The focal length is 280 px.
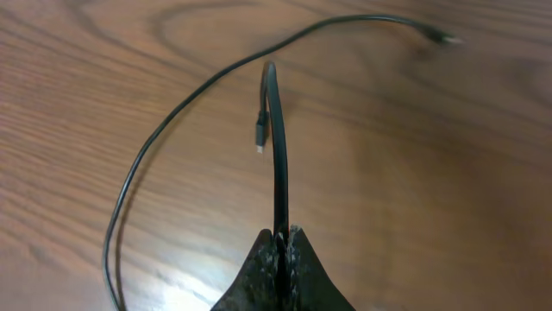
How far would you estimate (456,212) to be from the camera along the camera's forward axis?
0.773ft

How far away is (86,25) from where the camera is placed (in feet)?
0.91

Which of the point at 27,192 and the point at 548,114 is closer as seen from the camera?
the point at 548,114

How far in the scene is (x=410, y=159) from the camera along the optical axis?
0.24m

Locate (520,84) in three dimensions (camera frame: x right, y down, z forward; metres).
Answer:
(0.216, -0.061, 0.242)

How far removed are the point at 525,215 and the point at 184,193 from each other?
293mm

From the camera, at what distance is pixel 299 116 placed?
0.25 m

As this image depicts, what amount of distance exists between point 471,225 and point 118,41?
0.36m

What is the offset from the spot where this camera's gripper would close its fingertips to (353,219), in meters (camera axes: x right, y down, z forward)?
(0.069, 0.022, 0.147)

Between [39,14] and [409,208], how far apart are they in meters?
0.41

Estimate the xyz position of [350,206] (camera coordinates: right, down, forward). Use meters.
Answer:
(0.067, 0.045, 0.243)

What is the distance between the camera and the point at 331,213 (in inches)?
9.57

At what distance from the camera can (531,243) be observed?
9.01 inches

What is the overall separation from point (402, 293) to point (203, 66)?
0.27 metres

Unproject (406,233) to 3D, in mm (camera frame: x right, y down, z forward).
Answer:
(113, 68, 237)

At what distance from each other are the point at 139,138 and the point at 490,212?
317 millimetres

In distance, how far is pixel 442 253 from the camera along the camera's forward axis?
23.3cm

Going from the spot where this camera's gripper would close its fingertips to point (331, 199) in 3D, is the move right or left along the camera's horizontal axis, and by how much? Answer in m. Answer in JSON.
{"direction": "right", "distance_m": 0.051}

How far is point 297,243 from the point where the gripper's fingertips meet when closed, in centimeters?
1.7

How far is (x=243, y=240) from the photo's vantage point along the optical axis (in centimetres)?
24.6

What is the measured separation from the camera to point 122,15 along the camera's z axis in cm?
27.7

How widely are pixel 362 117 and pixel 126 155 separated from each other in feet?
0.72

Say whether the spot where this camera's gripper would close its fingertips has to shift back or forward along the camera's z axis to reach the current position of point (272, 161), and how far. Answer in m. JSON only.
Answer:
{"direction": "forward", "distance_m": 0.156}

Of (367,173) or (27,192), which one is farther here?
(27,192)
